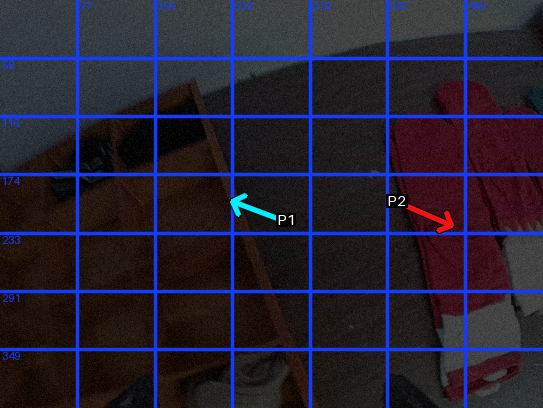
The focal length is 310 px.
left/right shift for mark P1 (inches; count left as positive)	+1.2
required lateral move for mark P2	right
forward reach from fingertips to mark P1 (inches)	6.0
